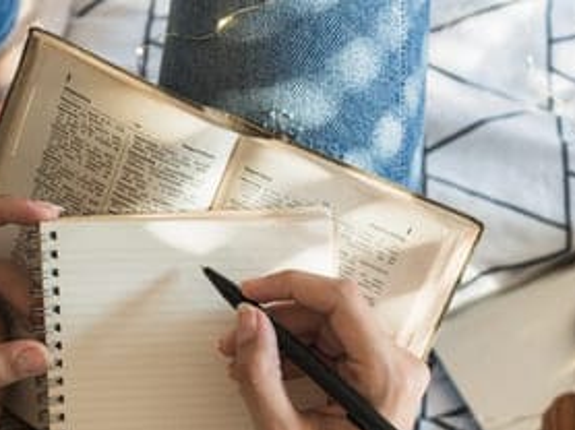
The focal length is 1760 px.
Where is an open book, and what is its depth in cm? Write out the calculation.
Pixel: (209, 168)
Edge pixels: (3, 114), (462, 263)
Size in the image = √((462 − 3)² + (263 − 114)²) = 483 px
True size ≈ 26.5 cm
Distance from the camera = focal length × true size / size in the image = 1760 × 26.5 / 483 = 96.6 cm
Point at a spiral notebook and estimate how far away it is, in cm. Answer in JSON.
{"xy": [158, 375], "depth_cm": 93.2}
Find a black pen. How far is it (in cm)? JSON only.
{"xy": [334, 387], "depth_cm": 89.2}
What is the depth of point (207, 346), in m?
0.93
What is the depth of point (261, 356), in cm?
87.7
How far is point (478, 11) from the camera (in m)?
1.29
